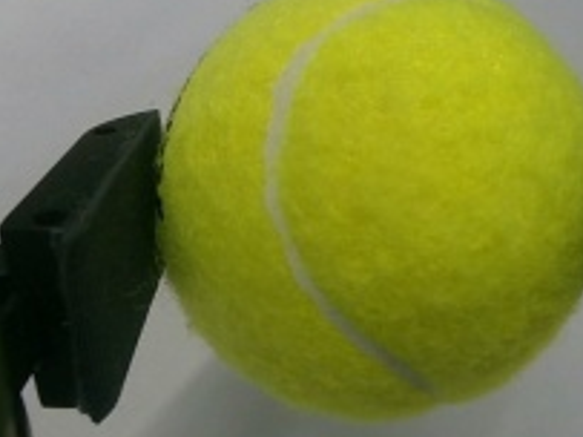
estimated 3D distance, the spot at <446, 240> to the tennis ball @ <383, 188>: 1 centimeter
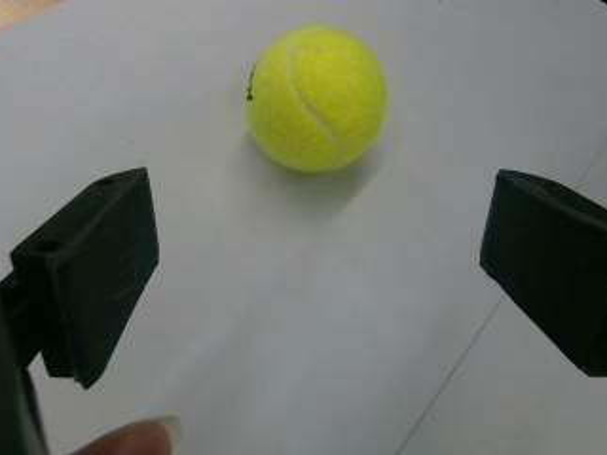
estimated 3D distance, the tennis ball @ <315, 95> to the spot at <154, 93>: 11 centimeters
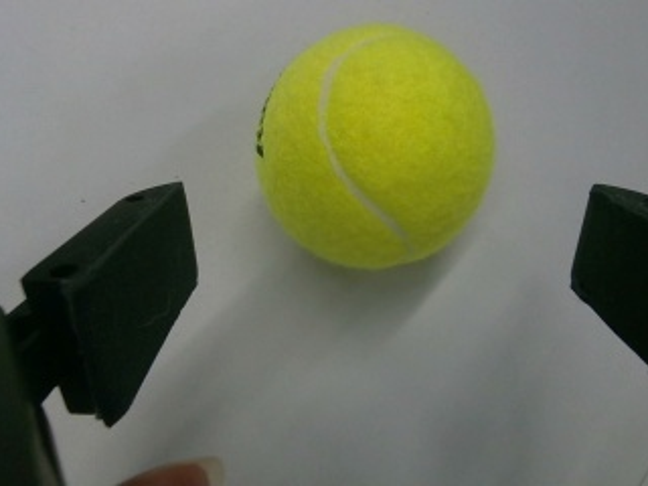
estimated 3D distance, the spot at <219, 69> to the spot at <357, 173>: 10 centimeters
